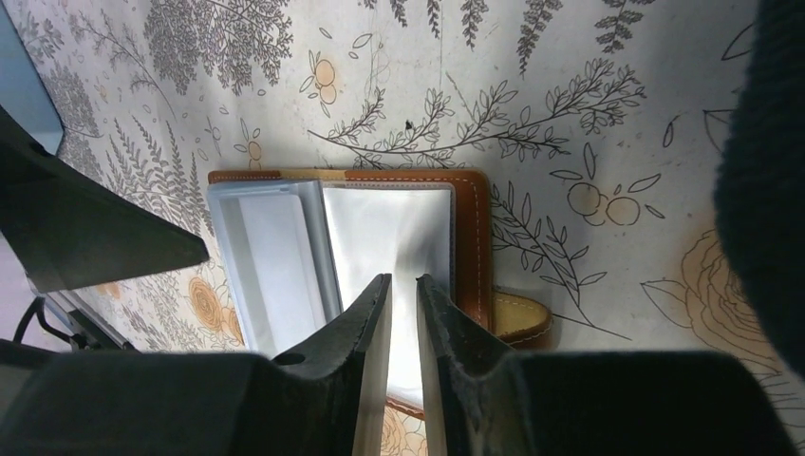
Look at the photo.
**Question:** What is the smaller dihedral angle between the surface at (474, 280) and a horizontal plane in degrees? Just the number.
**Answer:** 4

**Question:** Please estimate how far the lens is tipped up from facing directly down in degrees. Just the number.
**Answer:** 40

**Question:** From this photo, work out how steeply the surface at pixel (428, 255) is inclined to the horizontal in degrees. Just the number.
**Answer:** 1

